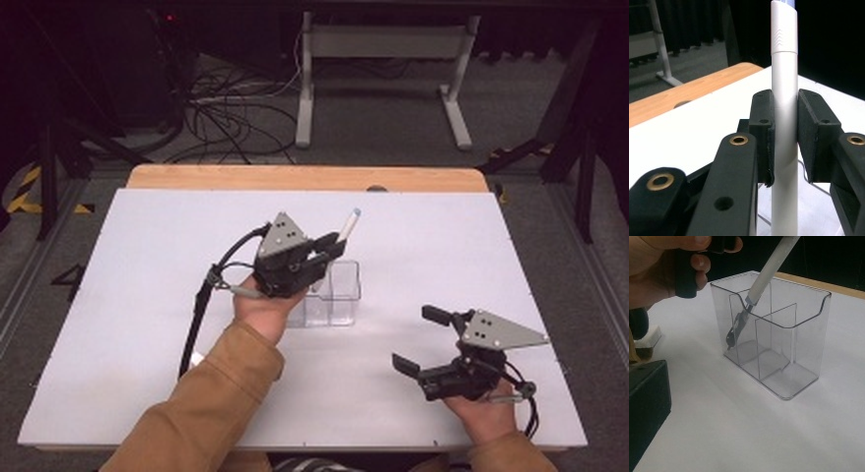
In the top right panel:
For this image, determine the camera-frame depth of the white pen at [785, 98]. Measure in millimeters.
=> Around 93 mm
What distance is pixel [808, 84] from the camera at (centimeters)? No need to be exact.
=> Around 47 cm
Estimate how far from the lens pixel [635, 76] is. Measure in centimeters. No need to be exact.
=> Around 195 cm
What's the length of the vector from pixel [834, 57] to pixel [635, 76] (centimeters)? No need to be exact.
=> Around 178 cm
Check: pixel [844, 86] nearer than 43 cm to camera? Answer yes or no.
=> No
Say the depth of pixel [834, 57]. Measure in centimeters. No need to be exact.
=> Around 71 cm
